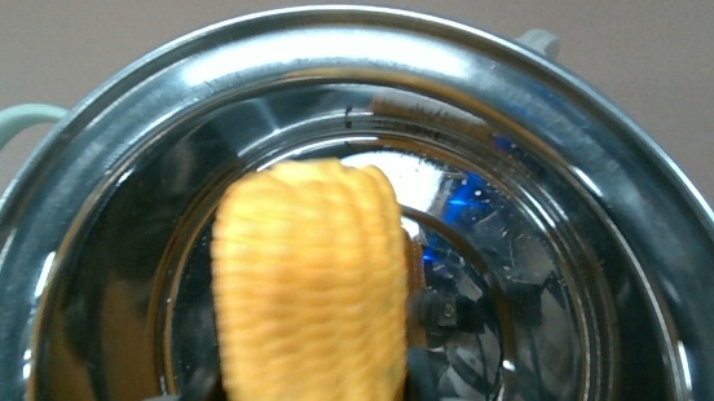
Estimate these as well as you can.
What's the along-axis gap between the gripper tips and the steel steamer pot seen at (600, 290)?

0.9 cm

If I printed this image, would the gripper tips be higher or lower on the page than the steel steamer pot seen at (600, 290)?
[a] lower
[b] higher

[a]

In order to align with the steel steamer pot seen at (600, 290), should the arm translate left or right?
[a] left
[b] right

[b]

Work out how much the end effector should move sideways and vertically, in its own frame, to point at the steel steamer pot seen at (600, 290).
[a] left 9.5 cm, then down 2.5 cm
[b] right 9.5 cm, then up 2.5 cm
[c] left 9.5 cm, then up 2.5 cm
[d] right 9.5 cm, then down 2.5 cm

[b]

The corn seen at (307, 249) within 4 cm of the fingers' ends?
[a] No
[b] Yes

[a]

